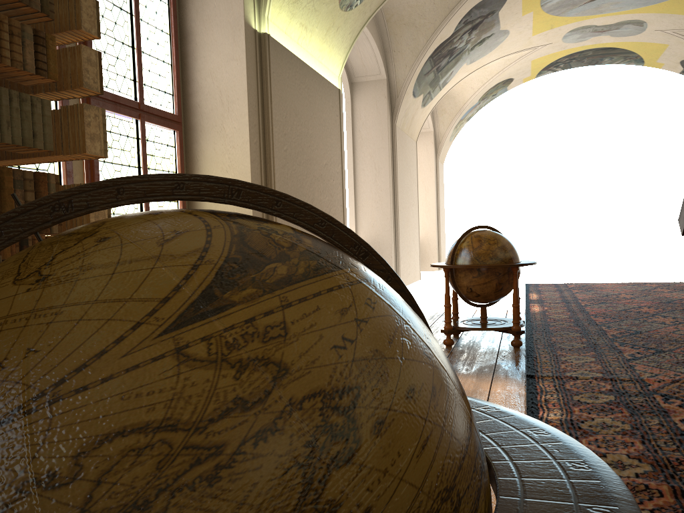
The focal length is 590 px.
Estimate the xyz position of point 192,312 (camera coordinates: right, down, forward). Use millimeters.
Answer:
(-155, 46, 614)

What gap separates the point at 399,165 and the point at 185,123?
8.71 meters

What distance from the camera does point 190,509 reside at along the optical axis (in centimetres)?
51

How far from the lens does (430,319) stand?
9.45 metres

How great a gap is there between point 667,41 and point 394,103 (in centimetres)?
1023

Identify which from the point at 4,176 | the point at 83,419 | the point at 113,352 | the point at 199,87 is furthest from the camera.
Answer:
the point at 199,87

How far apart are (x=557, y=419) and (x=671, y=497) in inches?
49.8

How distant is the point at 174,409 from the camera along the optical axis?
0.55 metres

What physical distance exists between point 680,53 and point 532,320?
15717mm

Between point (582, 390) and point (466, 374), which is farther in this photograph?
point (466, 374)

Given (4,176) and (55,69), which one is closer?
(4,176)

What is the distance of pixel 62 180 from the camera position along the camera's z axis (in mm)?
5465

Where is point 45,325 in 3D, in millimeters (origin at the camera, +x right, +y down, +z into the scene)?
(-300, 58, 601)

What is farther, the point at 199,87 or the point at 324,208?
the point at 324,208

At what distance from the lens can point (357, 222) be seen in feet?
49.3

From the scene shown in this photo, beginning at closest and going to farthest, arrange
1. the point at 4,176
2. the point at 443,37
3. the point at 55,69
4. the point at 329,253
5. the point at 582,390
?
the point at 329,253 < the point at 4,176 < the point at 55,69 < the point at 582,390 < the point at 443,37

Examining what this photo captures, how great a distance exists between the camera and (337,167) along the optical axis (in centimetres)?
1030

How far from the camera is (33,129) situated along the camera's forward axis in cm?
289

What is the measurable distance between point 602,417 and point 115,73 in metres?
5.60

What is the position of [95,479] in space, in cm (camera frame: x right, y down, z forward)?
(-21, 18, 51)

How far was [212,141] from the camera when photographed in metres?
7.35

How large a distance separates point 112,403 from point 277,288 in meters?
0.21

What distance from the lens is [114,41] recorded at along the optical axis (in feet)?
20.4
